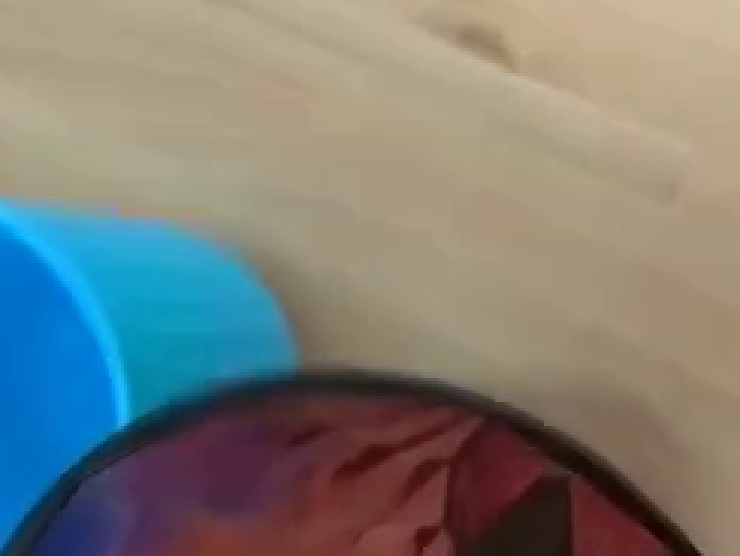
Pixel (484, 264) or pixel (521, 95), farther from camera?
Pixel (521, 95).
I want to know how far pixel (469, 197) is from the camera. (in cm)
25.3 centimeters.
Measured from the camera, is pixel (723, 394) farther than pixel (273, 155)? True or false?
False.
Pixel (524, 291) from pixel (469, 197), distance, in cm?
2.8 centimeters.
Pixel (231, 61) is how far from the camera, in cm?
27.6 centimeters.
